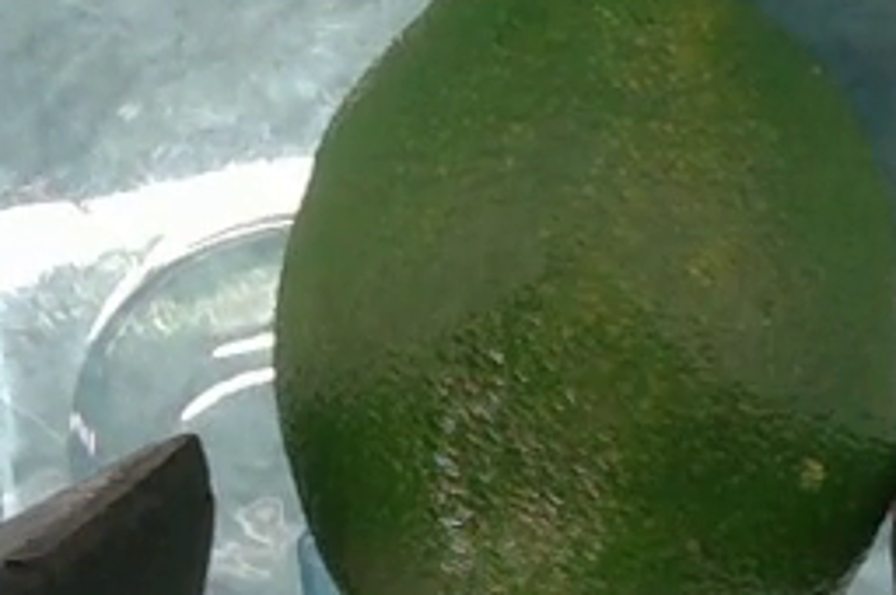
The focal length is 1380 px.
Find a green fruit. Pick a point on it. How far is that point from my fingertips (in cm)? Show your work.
Where the fingertips would meet: pixel (540, 475), depth ≈ 14.9 cm
Green fruit: pixel (589, 295), depth ≈ 12.2 cm
Ahead = object depth − fingertip depth = 12.2 − 14.9 = -2.7 cm
Right of the fingertips ≈ 0.5 cm
Down from the fingertips ≈ -1.9 cm
Straight-line distance = √(ahead² + right² + down²) = √((-2.7)² + 0.5² + (-1.9)²) = 3.3 cm
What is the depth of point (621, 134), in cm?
12.4
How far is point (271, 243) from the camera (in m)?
0.190
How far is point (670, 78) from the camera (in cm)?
12.7
